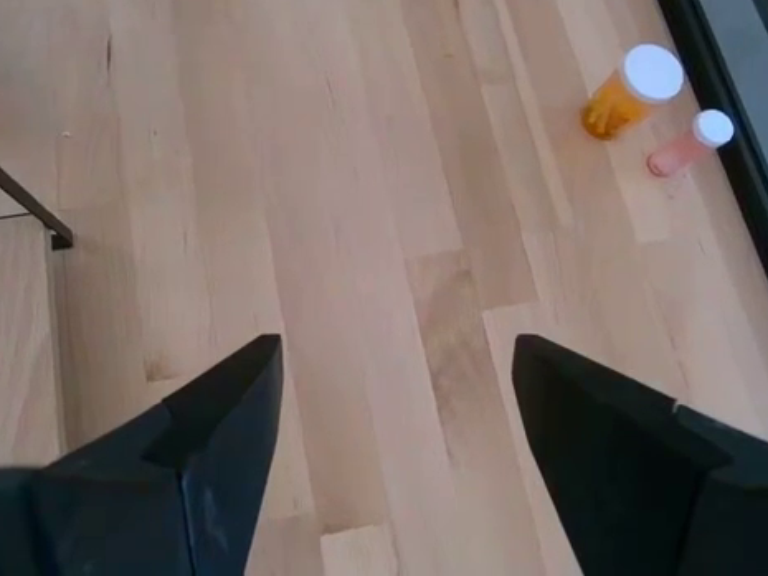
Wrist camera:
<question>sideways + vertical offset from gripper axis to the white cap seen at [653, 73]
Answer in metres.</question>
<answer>right 0.208 m; up 0.059 m</answer>
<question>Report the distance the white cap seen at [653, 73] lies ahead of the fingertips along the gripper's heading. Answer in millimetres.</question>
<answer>312 mm</answer>
